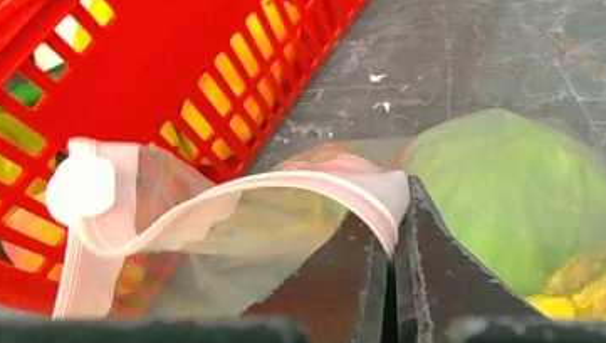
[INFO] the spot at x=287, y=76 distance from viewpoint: 47.4 centimetres
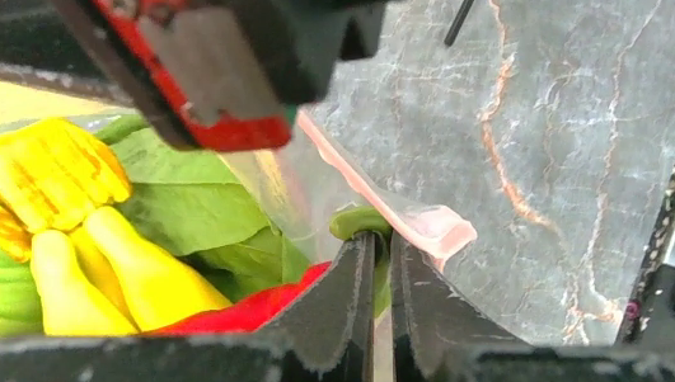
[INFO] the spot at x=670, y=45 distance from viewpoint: 33.1 centimetres
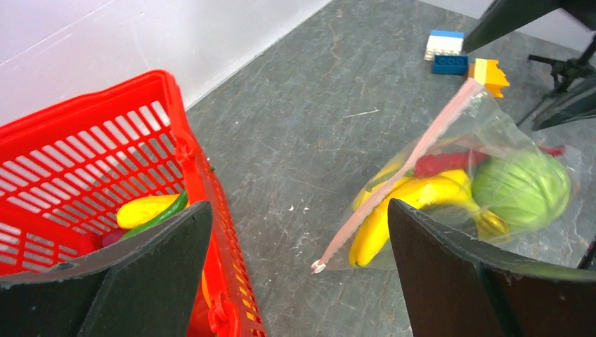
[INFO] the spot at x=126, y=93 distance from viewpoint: 36.0 centimetres
